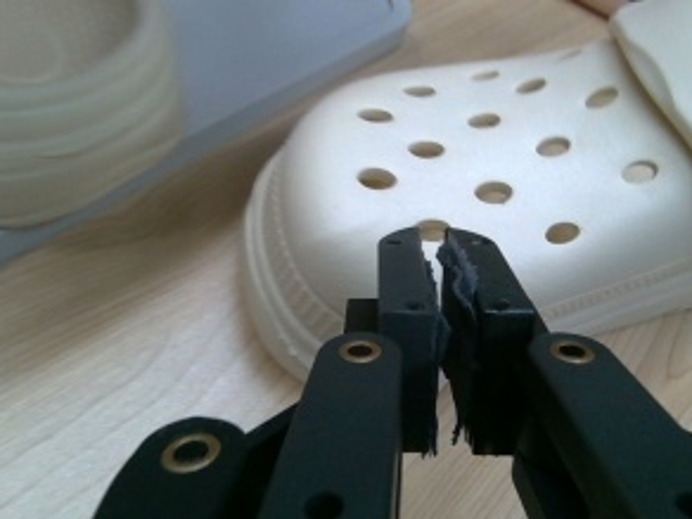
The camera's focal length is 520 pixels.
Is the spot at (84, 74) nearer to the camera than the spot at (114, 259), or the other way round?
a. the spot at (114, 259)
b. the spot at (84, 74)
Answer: b
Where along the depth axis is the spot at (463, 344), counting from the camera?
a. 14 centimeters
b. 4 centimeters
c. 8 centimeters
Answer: c
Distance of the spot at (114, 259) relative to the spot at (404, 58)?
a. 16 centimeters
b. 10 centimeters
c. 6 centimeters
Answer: a
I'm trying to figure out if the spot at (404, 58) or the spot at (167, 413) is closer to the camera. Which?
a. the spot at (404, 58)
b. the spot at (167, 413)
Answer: b
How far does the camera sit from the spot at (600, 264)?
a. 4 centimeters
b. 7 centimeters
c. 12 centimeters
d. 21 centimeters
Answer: c
